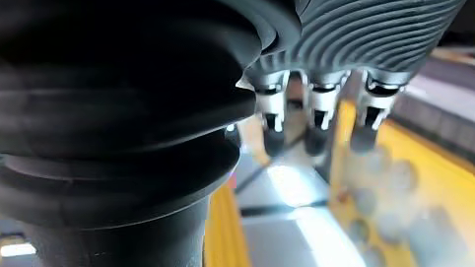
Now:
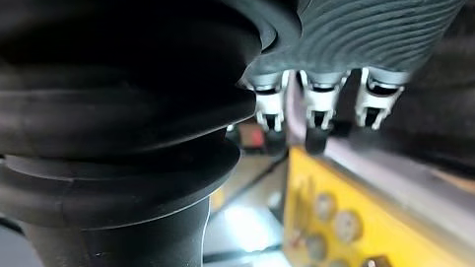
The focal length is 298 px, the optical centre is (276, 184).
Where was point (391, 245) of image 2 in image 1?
[450, 196]
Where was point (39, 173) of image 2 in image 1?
on the gripper
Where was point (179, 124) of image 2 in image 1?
on the gripper
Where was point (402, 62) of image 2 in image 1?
on the gripper
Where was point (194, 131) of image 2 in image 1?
on the gripper
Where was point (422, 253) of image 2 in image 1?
out of view
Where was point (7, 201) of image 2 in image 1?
on the gripper
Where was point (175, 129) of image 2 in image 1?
on the gripper
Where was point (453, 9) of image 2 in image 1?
on the gripper
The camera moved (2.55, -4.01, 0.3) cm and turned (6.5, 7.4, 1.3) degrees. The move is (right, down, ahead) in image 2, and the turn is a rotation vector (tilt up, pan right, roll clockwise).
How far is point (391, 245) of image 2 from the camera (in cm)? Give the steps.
In image 1: (450, 196)
Lens distortion: small
Without the rotation = (450, 196) rotated by (-6.5, -7.4, -1.3) degrees = (404, 225)
Parallax in y = 225 - 245 = -20 px
Pixels from centre = 225 - 184 = 41 px
Depth = (focal length * move down - pixels from centre * move ahead) / parallax = (298 * (-4.01) - 41 * 0.3) / (-20) = (-1194.98 - 12.3) / (-20) = -1207.28 / (-20) = 60.4 cm
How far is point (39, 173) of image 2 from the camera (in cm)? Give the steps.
In image 1: it moves with the camera, so can't triangulate
Depth ~ 5.1 cm
